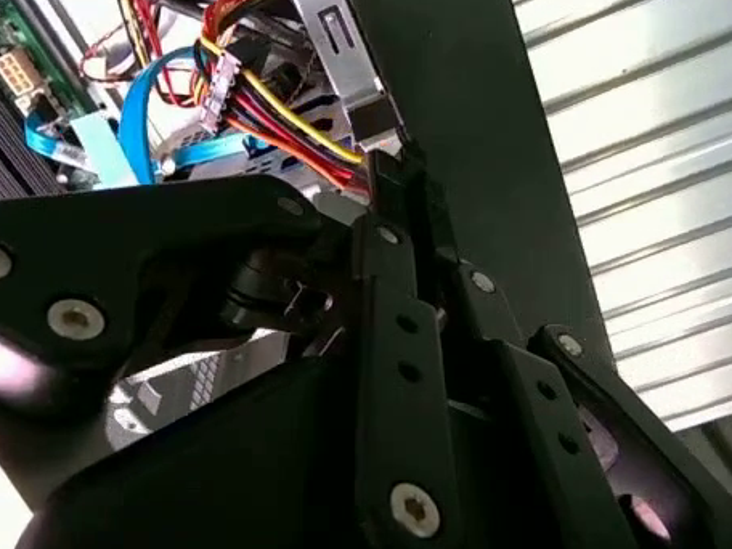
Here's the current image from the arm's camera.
Question: Please tell me whether pixel 435,503 or pixel 532,143 is farther from the camera.
Answer: pixel 532,143

Question: Estimate, in the real 3D scene, the distance from pixel 138,170 to pixel 248,448.
Answer: approximately 9.6 centimeters

Question: camera to pixel 223,540 distance pls
Answer: approximately 6.2 centimeters

Question: I want to know how far pixel 138,170 is from the camera.
Answer: approximately 14.7 centimeters

Question: Measure how far pixel 532,143 and pixel 435,503 are from each other.
Answer: approximately 12.5 centimeters

Question: So how much further back is pixel 686,310 than pixel 248,448, then?
Answer: approximately 36.4 centimeters

Question: How far from the camera would you say pixel 68,198 is?
Answer: approximately 8.6 centimeters

